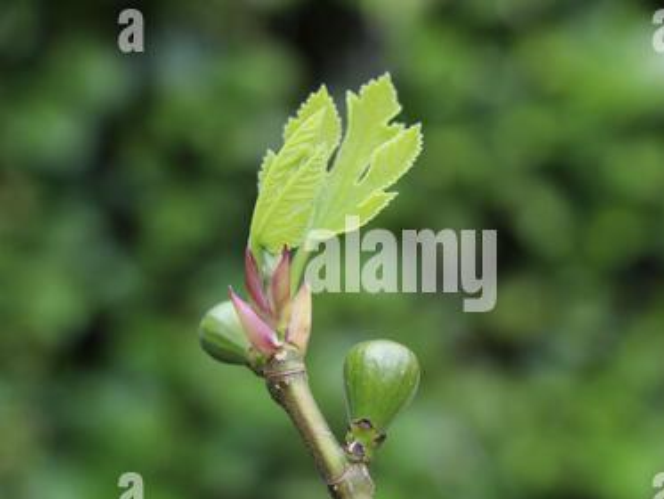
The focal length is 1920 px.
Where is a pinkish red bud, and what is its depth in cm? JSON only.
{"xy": [282, 289], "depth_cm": 41.2}
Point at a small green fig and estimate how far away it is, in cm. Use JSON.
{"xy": [376, 391], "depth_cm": 41.8}
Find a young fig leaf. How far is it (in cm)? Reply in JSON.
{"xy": [340, 184], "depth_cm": 41.0}
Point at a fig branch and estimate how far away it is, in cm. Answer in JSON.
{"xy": [289, 296], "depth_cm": 41.3}
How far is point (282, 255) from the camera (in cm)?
41.2
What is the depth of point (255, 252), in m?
0.408
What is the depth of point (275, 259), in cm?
41.4
